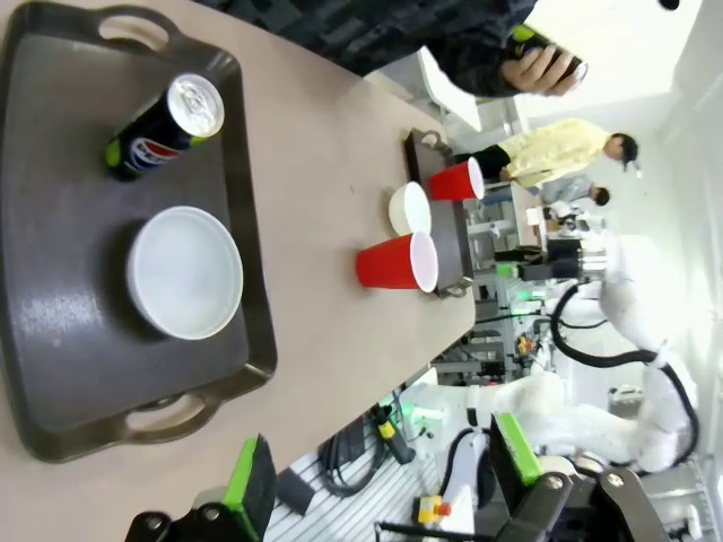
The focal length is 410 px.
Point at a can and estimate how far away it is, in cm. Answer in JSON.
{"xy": [184, 115], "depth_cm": 27.1}
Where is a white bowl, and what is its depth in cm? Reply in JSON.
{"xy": [184, 271], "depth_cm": 37.0}
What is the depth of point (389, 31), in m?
0.63
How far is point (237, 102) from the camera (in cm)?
44.1
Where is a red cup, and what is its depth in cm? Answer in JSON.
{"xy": [402, 262], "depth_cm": 62.0}
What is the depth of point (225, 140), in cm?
45.0
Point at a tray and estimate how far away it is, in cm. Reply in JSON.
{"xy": [86, 364], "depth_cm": 29.3}
